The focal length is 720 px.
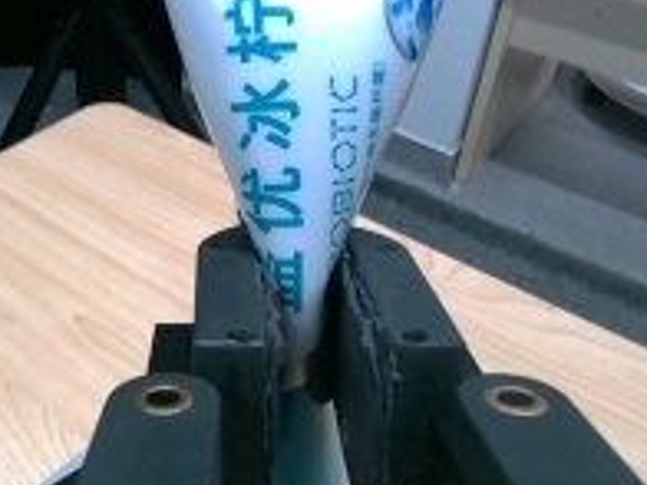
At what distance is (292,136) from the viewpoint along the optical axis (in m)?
0.085

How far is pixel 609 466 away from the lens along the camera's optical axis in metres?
0.066

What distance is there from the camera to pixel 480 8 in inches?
53.48

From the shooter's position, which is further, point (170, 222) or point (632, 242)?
point (632, 242)

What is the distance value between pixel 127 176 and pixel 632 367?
33.1cm

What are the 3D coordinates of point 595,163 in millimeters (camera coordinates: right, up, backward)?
(597, 176, -1681)

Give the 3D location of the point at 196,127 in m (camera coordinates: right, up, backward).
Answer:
(-0.269, 0.242, -1.480)

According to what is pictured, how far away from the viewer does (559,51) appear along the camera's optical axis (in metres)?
1.329

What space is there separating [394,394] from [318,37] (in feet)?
0.132

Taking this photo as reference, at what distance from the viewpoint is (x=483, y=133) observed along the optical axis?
1.539m

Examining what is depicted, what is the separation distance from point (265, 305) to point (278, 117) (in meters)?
0.022

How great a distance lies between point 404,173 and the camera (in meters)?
1.580

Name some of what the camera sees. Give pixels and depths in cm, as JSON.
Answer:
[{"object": "white tube", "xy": [311, 28], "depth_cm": 8.0}]

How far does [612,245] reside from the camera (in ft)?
4.804

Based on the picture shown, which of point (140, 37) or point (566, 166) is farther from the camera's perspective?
point (566, 166)

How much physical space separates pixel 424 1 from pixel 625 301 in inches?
54.20

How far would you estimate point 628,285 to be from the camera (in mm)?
1382

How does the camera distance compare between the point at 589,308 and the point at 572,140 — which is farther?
the point at 572,140
